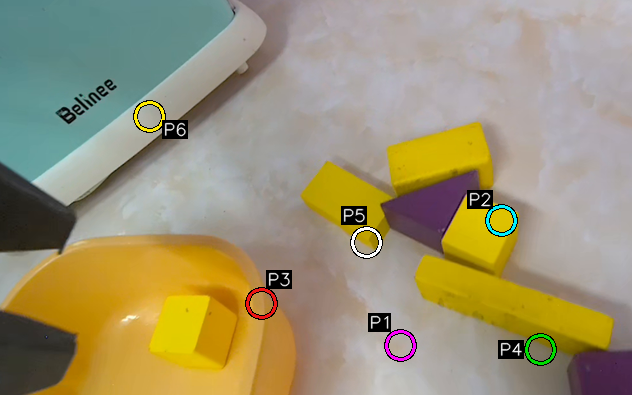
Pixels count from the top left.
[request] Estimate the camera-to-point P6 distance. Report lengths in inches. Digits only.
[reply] 14.1
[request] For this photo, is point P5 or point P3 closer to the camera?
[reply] point P3
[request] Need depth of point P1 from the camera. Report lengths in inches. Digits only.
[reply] 8.9
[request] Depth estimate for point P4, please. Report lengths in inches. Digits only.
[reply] 7.8
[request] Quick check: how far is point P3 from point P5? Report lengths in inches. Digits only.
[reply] 3.3
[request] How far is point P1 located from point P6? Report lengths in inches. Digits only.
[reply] 10.0
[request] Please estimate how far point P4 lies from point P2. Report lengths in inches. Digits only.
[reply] 2.5
